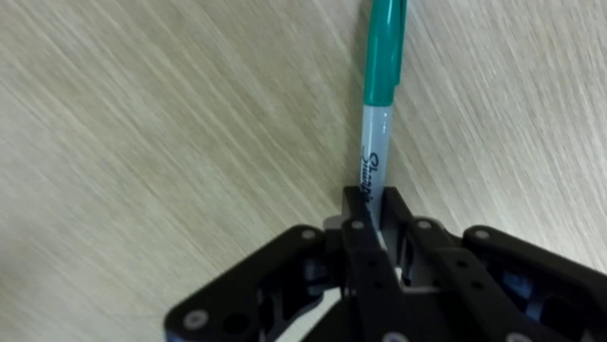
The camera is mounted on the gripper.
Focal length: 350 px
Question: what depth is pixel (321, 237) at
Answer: 0.121 m

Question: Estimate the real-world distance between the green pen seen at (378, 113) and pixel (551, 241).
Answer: 0.136 m

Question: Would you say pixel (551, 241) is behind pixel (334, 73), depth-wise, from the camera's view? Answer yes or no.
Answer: Yes

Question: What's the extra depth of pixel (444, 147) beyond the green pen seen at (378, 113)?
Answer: 0.023 m

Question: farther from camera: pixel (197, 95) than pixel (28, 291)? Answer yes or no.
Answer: No

